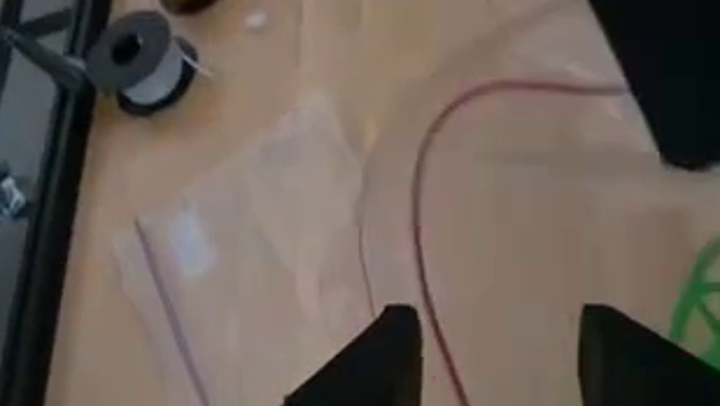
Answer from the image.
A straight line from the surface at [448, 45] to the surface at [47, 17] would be 174.2 cm long.
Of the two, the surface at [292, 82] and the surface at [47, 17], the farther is the surface at [47, 17].
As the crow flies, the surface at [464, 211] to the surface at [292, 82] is 16.3 cm.
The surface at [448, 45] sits 47.2 cm from the camera.
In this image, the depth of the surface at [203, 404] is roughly 43.4 cm.
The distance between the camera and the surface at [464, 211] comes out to 41.8 cm.
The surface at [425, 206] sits 43.0 cm from the camera.
